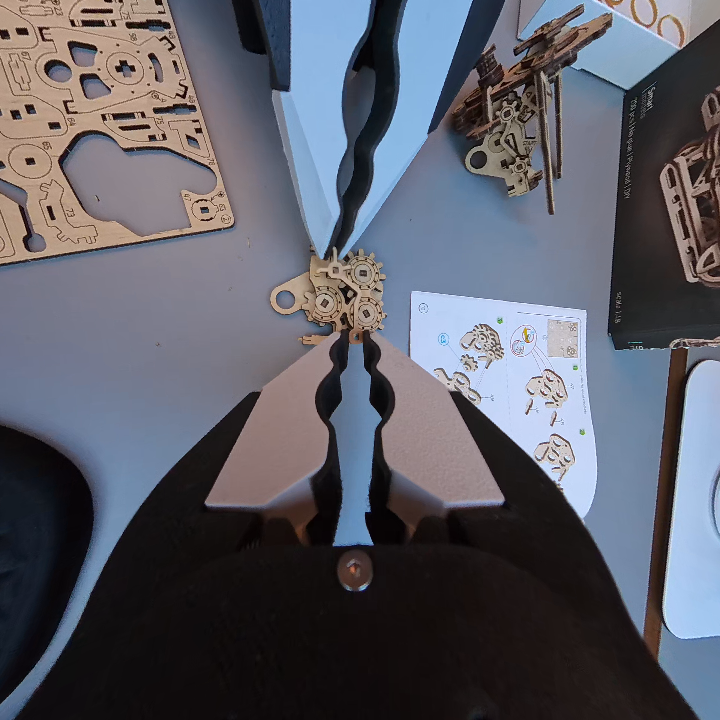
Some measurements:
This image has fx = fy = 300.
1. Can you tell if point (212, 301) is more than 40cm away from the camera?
No
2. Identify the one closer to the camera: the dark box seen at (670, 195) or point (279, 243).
point (279, 243)
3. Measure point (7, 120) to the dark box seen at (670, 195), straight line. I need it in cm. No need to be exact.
36
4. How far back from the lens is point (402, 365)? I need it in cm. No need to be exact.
11
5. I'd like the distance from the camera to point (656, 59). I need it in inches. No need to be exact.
8
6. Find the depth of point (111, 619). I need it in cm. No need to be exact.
5
